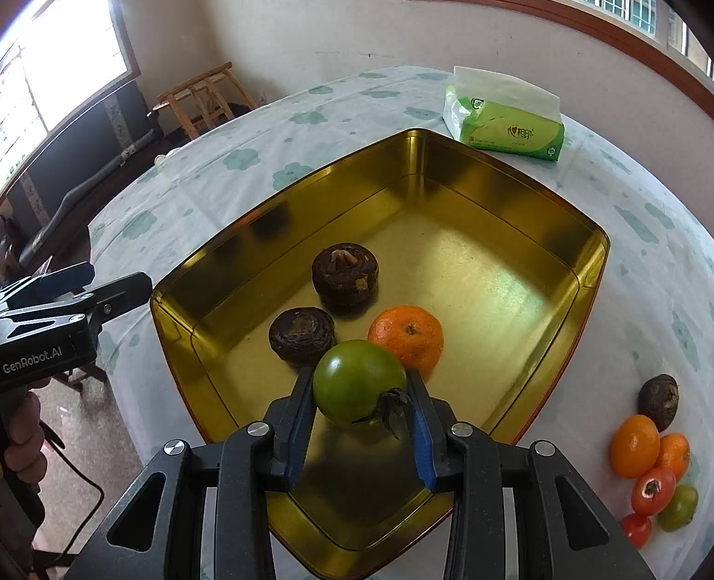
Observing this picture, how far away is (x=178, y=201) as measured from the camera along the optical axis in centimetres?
27.3

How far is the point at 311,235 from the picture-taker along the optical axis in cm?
21.1

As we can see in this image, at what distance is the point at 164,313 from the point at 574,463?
25.6 cm

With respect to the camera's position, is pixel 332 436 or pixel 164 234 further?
pixel 164 234

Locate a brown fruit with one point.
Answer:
(658,395)

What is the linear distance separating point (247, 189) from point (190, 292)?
146 mm

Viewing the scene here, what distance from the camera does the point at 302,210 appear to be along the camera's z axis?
7.41 inches

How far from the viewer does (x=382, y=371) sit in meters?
0.100

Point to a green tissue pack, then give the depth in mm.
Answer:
(506,122), 237 mm

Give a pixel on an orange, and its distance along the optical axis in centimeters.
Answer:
(406,333), 13.0 centimeters

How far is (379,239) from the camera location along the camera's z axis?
0.203 meters

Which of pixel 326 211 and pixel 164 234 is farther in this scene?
pixel 164 234

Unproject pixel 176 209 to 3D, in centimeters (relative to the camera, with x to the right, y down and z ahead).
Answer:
(-20.1, -9.2, 26.5)

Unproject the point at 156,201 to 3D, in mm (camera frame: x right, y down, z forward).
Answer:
(-255, -116, 285)

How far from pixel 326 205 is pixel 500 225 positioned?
0.447 ft

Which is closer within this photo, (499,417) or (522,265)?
(499,417)

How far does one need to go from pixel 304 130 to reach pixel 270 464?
0.371 metres

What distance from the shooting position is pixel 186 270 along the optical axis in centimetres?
14.7

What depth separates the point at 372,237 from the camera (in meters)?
0.205

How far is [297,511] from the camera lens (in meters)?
0.109

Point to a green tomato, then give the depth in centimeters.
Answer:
(357,381), 9.6 centimeters

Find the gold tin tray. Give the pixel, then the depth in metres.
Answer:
(496, 210), 0.203 metres
